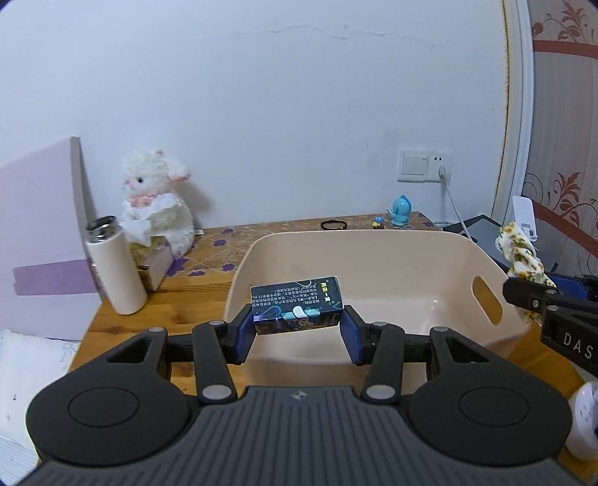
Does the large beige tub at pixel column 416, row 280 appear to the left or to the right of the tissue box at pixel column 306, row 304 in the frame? right
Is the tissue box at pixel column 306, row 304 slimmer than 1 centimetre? No.
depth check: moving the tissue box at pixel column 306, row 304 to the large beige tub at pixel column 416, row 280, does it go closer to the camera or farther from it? farther
